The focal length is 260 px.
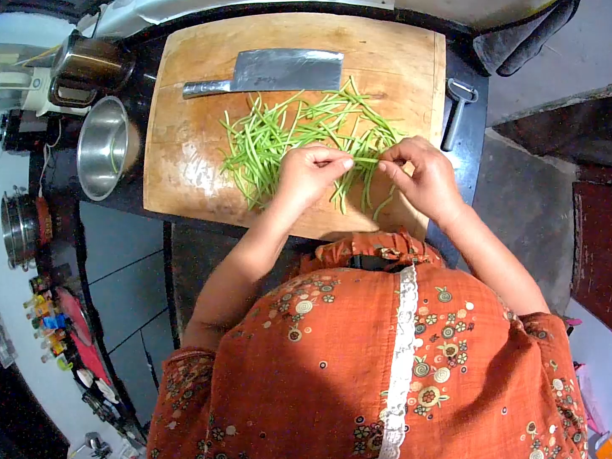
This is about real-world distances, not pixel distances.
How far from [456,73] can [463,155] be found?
0.589 feet

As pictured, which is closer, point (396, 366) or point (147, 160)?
point (396, 366)

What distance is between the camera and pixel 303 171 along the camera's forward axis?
0.31 meters

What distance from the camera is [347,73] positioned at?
41.5 cm

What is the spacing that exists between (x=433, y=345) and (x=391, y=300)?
0.06 meters

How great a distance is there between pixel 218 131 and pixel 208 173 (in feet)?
0.30

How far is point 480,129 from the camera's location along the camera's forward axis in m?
0.41

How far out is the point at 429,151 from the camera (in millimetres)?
268

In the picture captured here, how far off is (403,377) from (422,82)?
47.7cm

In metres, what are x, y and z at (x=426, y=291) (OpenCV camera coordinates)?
(0.106, 0.054, 0.206)

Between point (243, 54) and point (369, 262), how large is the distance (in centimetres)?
47.0

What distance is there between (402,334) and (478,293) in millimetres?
88

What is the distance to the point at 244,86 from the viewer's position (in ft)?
1.48

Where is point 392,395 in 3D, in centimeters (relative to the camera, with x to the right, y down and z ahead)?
(5.9, 11.5, 14.6)

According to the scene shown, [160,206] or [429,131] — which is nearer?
[429,131]

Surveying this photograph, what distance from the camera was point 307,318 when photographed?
0.686 ft

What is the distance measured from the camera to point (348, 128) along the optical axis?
0.43 metres

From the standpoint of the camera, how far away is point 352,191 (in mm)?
457

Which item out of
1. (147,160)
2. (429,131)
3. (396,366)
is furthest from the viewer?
(147,160)

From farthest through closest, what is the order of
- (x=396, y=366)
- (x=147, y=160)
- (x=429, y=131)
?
(x=147, y=160), (x=429, y=131), (x=396, y=366)

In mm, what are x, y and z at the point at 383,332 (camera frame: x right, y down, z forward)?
(61, 81, 187)

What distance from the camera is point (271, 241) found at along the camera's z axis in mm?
316

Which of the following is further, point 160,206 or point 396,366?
point 160,206
